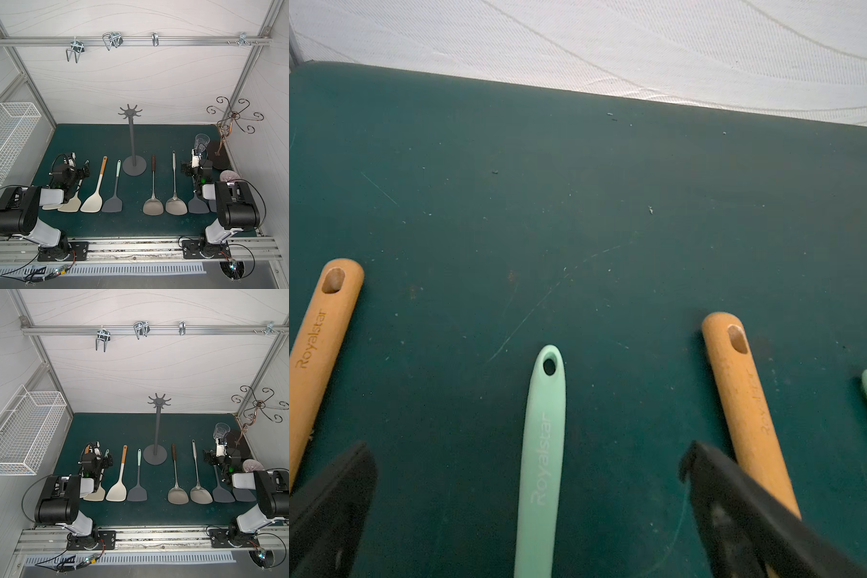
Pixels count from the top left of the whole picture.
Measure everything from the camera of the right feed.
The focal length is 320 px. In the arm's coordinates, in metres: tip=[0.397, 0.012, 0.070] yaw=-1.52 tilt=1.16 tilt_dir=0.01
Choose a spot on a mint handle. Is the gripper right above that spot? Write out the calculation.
Mint handle: pixel (540, 400)
Going straight down, the gripper lands at: (520, 494)
Offset right in the image ≈ 0.009 m
Offset up in the image ≈ 0.036 m
Image right, in the arm's axes = (cos(yaw), sin(yaw)) = (cos(-1.52), sin(-1.52)) = (0.051, -0.999)
Image up, in the arm's axes = (-sin(yaw), cos(yaw)) = (0.999, 0.051)
Move = offset right * image right + offset up * image up = 0.009 * (0.051, -0.999) + 0.036 * (0.999, 0.051) = (0.036, -0.007) m
Target = tip + move = (0.397, 0.012) + (0.036, -0.007) = (0.433, 0.005) m
Length of the move = sqrt(0.036^2 + (-0.007)^2) = 0.037 m
Lined up (within 0.02 m)? 0.037 >= 0.02, so no
